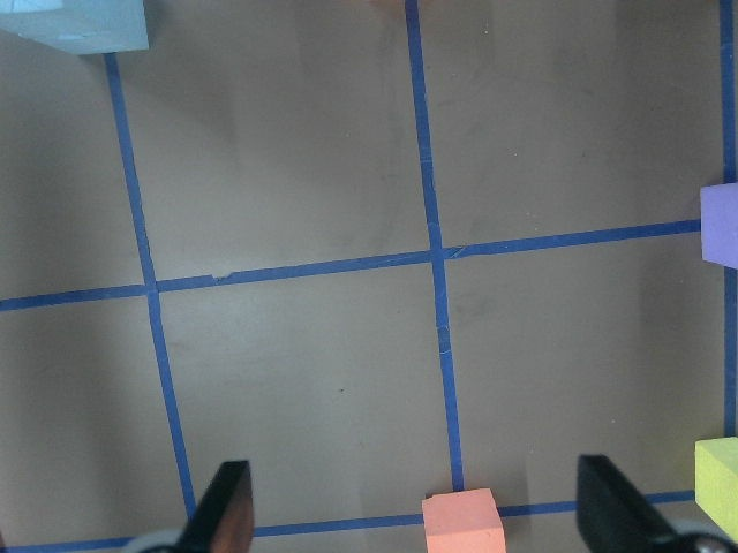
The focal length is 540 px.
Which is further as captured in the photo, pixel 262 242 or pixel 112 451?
pixel 112 451

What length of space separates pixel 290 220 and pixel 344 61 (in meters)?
0.133

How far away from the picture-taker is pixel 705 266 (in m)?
0.435

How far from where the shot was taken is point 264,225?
1.461 feet

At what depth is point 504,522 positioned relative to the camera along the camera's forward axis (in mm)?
481

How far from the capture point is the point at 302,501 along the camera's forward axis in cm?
48.6

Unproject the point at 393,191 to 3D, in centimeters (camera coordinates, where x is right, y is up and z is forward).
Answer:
(1.8, 6.9, 43.6)

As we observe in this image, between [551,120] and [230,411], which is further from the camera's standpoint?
[230,411]

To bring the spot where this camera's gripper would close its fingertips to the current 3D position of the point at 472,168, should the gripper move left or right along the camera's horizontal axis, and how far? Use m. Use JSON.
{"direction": "right", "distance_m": 0.069}

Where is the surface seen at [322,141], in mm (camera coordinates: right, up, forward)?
(-40, 109, 432)

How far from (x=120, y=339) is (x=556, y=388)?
1.244ft

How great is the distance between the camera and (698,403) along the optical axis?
0.455 metres

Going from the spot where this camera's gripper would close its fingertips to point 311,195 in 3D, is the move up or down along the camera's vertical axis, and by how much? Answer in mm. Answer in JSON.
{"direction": "up", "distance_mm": 124}

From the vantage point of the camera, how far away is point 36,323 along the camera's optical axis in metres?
0.469

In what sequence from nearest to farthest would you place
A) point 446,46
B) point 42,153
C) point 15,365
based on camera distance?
1. point 446,46
2. point 42,153
3. point 15,365

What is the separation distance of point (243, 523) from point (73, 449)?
436mm

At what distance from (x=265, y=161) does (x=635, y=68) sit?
0.298 meters

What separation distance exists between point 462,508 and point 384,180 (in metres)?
0.283

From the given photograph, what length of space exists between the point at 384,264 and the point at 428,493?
8.31 inches

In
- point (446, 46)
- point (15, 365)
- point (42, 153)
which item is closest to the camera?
point (446, 46)

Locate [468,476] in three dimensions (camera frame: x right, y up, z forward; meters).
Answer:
(0.086, -0.177, 0.475)

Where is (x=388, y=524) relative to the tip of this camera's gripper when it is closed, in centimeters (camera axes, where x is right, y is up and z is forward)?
(0.3, -16.8, 32.6)

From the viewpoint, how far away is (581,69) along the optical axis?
16.30 inches

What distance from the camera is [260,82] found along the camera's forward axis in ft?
1.399

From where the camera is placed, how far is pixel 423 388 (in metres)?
0.463

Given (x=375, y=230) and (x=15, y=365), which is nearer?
(x=375, y=230)

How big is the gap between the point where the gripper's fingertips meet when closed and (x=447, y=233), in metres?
0.299
